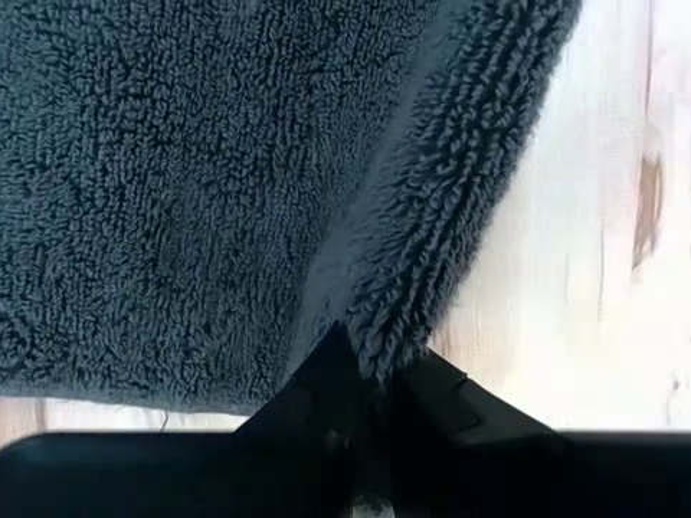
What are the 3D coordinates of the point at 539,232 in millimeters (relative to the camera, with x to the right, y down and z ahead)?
(69, -10, 170)

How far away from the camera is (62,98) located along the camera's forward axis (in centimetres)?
12.4

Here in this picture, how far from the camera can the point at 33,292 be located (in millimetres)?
129

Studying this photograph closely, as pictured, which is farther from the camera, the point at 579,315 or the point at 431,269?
the point at 579,315

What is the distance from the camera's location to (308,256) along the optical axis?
0.429 feet

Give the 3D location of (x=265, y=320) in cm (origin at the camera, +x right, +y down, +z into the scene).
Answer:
(-2.3, 1.8, 13.5)

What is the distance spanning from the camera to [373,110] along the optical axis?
0.419 feet

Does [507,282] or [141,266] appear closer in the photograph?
[141,266]

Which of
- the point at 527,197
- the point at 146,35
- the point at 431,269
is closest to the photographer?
the point at 431,269

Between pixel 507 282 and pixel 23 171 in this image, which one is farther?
pixel 507 282

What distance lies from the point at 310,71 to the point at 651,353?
16.8 centimetres

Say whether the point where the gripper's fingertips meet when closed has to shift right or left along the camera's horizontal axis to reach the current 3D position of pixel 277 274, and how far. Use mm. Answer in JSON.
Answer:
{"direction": "left", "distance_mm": 25}

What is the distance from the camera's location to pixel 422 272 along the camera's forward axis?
0.312 feet

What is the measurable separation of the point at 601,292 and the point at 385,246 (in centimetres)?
12.1

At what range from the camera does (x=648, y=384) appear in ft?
0.620

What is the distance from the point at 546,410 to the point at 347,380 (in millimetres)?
137

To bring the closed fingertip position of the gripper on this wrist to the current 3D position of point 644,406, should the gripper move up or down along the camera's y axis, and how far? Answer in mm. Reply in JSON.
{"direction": "down", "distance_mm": 39}

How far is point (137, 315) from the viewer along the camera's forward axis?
5.27 inches

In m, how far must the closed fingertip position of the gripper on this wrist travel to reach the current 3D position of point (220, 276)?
0.051

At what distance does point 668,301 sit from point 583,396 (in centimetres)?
5.0

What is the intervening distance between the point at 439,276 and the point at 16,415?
0.136 metres

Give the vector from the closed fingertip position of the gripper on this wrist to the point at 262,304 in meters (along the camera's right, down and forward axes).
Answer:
(-0.029, -0.007, 0.025)

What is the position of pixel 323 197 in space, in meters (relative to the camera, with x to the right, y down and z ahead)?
(-0.006, -0.017, 0.130)

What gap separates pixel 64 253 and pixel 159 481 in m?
0.116

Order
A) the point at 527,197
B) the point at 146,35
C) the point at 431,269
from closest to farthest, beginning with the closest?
1. the point at 431,269
2. the point at 146,35
3. the point at 527,197

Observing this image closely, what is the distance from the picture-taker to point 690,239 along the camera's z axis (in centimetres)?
18.5

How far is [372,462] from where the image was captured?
8.6cm
